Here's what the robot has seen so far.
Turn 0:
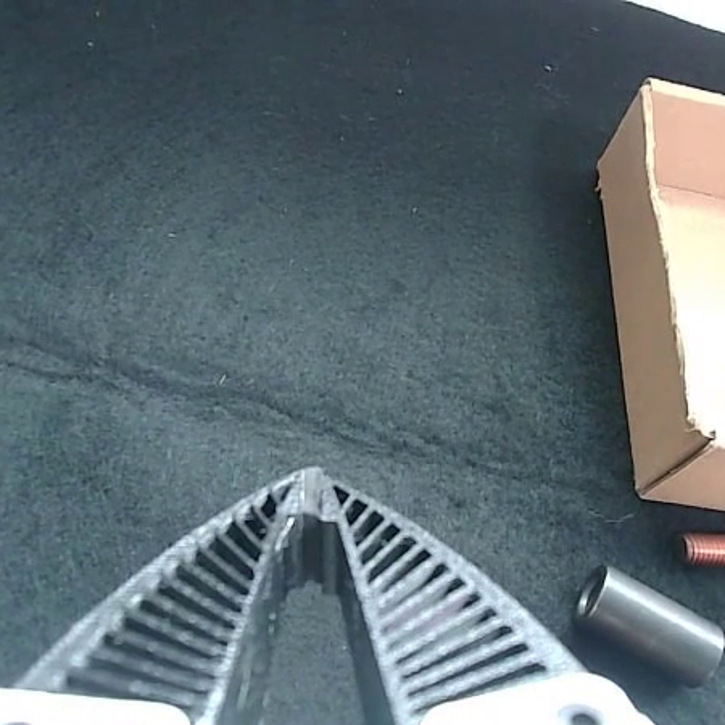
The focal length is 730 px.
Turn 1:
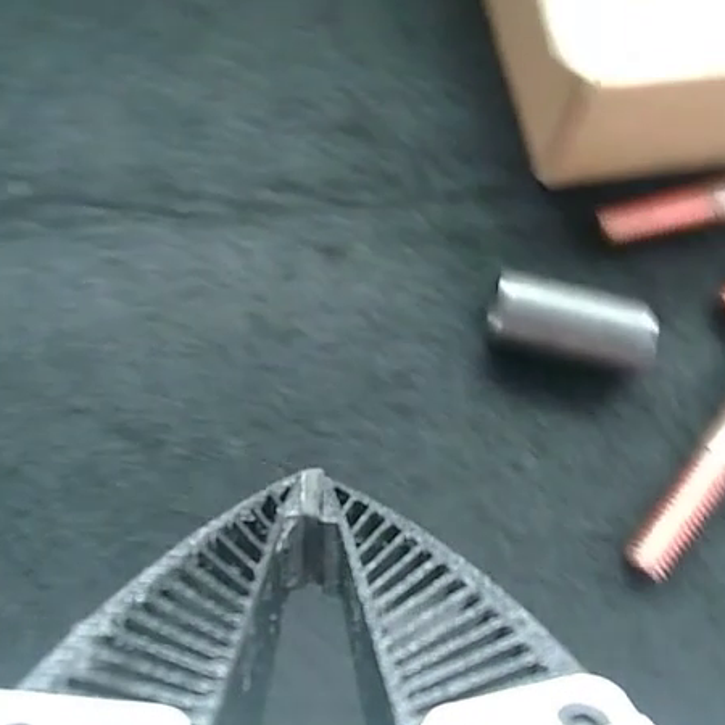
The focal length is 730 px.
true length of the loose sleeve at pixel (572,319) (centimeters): 3.6
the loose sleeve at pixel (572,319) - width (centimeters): 1.5
